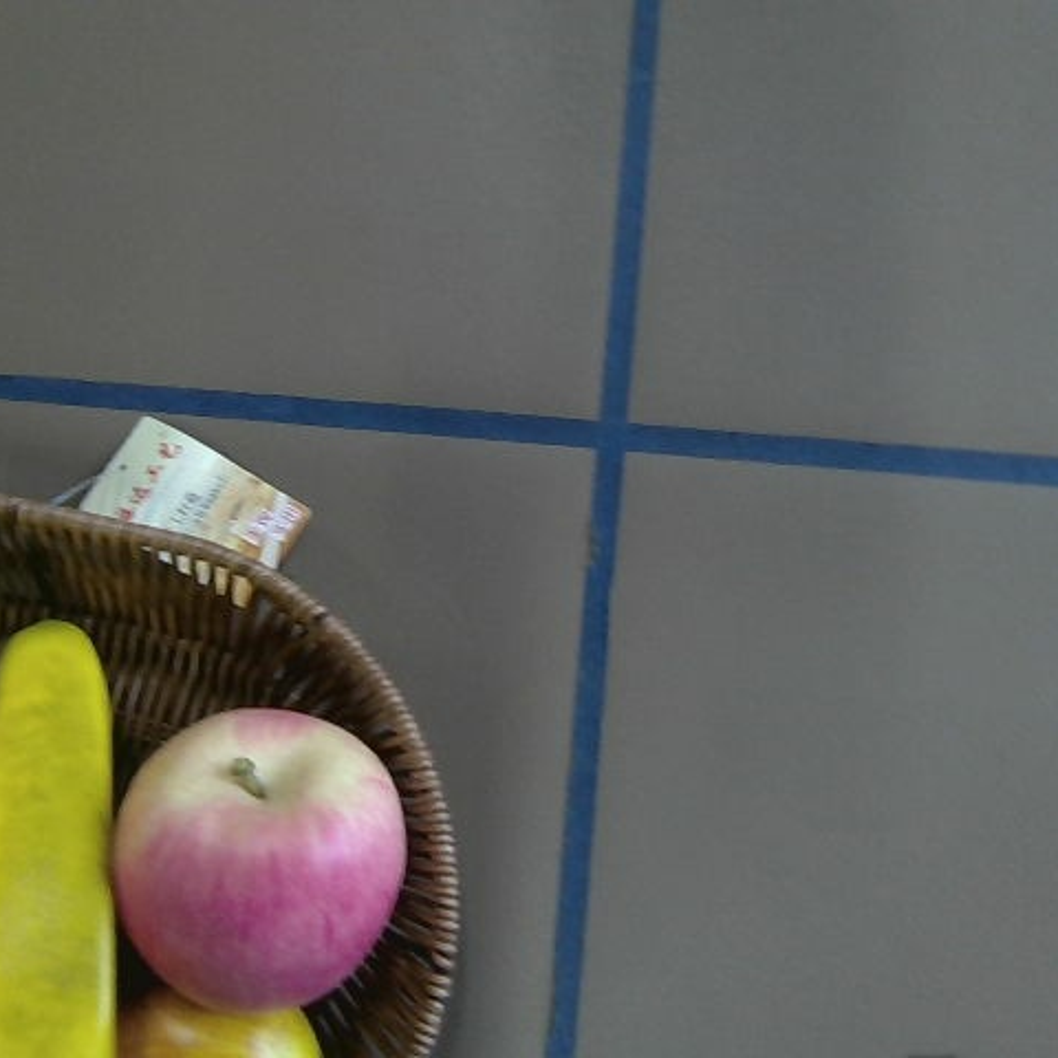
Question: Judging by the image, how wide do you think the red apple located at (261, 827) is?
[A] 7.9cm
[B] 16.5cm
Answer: A

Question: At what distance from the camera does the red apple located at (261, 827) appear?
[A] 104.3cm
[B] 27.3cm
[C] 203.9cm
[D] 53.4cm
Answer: B

